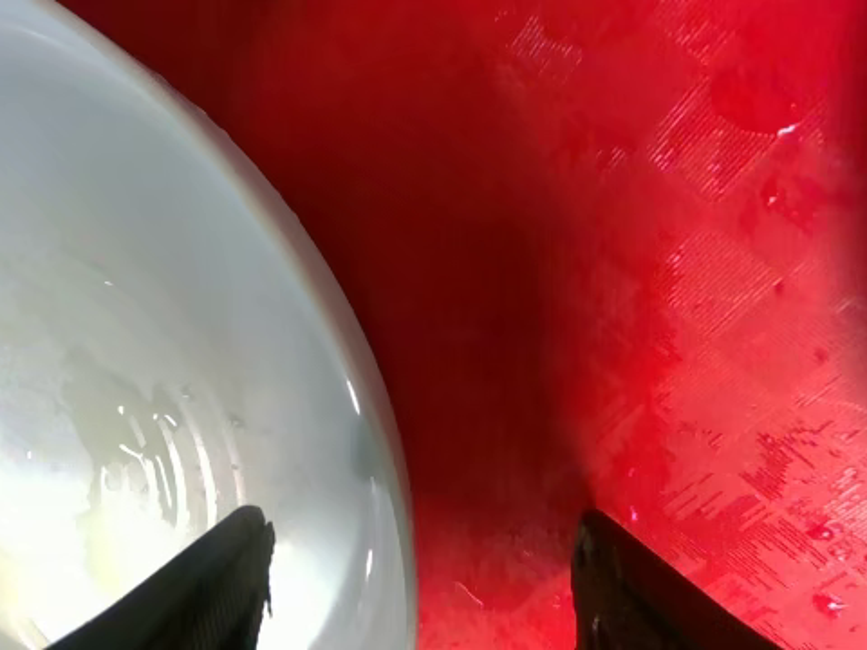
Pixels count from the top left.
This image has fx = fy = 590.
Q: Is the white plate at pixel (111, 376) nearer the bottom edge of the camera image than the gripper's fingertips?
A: No.
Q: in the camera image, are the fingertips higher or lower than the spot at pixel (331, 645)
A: In the camera image, the fingertips appear higher than the spot at pixel (331, 645).
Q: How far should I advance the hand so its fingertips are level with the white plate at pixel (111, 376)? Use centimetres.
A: About 2.5 centimetres along the axis.
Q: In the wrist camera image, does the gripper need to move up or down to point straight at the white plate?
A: It's up.
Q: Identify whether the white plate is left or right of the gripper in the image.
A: It's left for the white plate.
